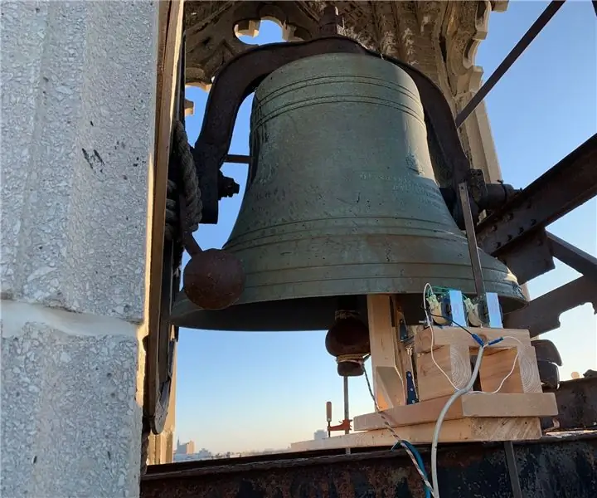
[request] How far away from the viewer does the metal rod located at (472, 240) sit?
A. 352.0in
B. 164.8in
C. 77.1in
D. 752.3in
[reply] C
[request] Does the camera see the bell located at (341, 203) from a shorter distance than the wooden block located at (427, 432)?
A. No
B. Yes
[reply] A
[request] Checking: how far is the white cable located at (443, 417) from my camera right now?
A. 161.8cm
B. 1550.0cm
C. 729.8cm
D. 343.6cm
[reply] A
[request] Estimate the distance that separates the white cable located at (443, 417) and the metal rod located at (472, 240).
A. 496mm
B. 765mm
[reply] A
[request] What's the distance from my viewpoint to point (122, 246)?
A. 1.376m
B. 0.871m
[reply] A
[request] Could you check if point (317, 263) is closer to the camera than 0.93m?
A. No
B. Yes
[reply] A
